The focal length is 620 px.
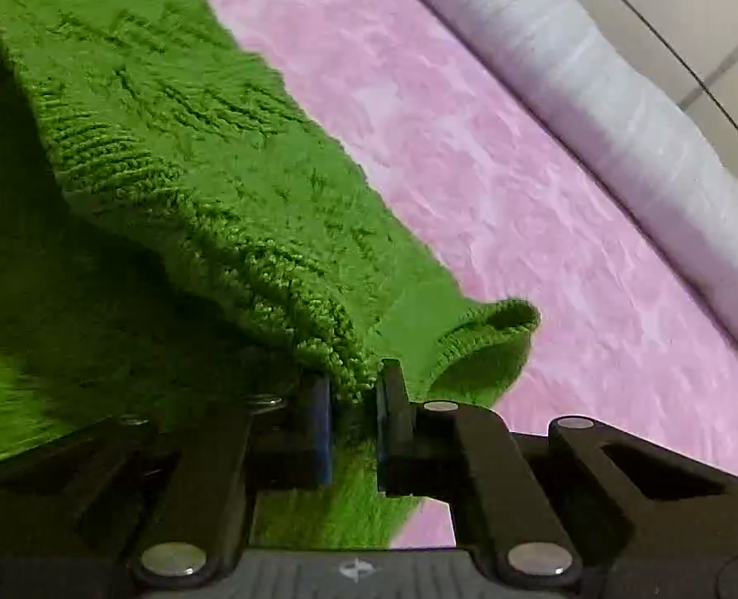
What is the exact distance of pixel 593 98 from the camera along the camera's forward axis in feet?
2.65

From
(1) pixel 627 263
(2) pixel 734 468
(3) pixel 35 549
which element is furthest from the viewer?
(1) pixel 627 263

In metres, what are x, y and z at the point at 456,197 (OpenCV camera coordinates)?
(0.071, -0.081, 0.491)

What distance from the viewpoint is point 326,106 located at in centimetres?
44.1

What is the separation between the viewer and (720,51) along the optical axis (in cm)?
174.5

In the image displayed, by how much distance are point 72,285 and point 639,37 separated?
2153 millimetres

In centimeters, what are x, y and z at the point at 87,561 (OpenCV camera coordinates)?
(-2.8, 2.7, 5.4)

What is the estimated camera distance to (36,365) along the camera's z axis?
0.481ft

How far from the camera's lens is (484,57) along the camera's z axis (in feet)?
2.70

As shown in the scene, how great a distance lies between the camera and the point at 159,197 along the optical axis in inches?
5.08

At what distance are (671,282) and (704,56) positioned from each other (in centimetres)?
147.3

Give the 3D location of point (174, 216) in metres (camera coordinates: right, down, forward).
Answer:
(-0.042, -0.018, 0.130)

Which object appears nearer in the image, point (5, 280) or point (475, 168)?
point (5, 280)

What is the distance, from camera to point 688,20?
174.8cm

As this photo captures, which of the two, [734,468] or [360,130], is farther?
[734,468]

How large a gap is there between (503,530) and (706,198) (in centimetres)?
91.1

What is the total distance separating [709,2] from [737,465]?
1794 millimetres

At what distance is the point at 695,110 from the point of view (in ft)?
6.11

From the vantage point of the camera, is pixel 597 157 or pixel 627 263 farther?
pixel 597 157

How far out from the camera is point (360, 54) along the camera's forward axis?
54.8 cm

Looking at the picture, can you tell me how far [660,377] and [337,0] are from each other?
0.51m

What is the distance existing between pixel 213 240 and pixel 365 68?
1.474 feet

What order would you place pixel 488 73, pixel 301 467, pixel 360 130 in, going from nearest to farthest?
pixel 301 467 → pixel 360 130 → pixel 488 73
